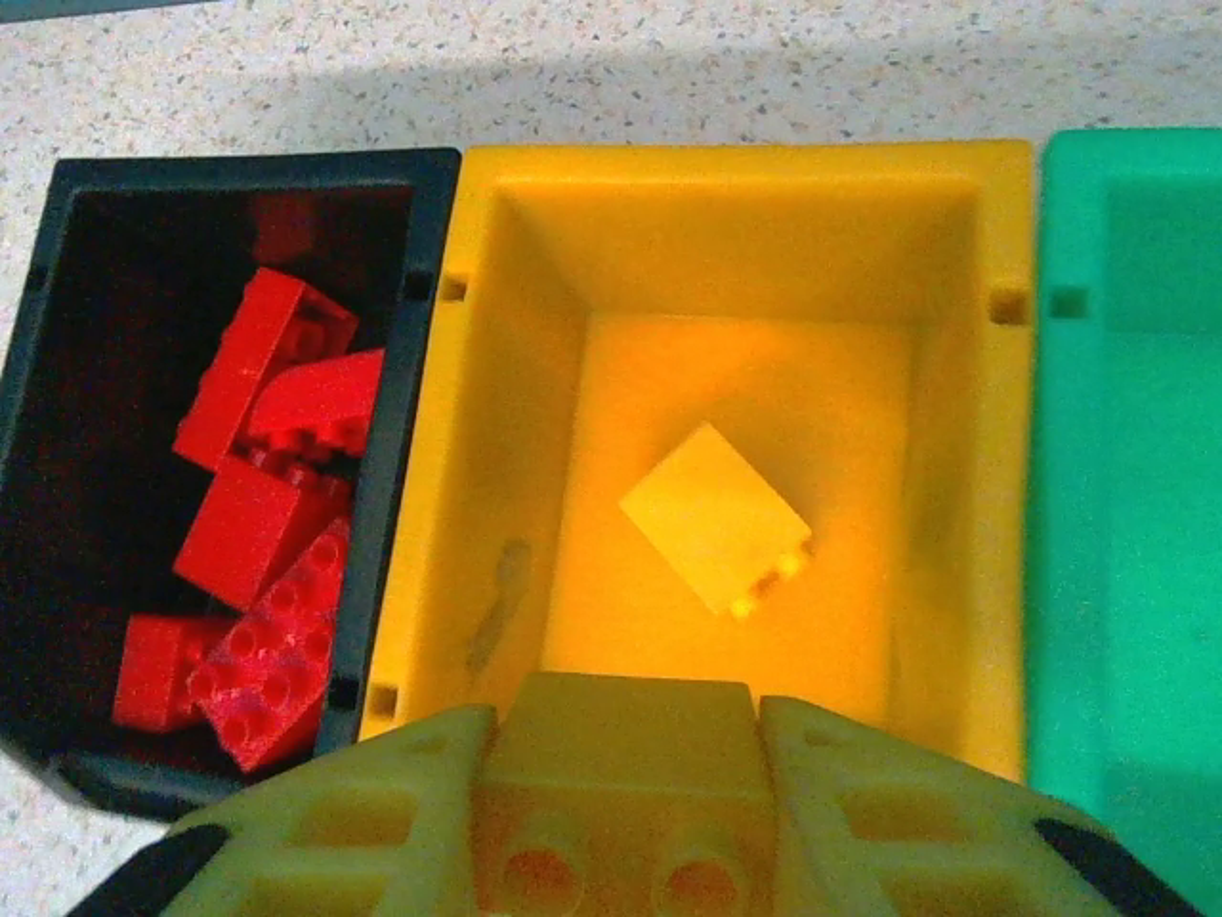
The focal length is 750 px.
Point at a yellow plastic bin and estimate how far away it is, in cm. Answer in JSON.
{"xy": [795, 325], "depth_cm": 22.1}
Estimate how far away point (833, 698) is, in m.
0.202
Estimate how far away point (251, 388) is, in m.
0.226
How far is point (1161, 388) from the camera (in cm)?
19.5
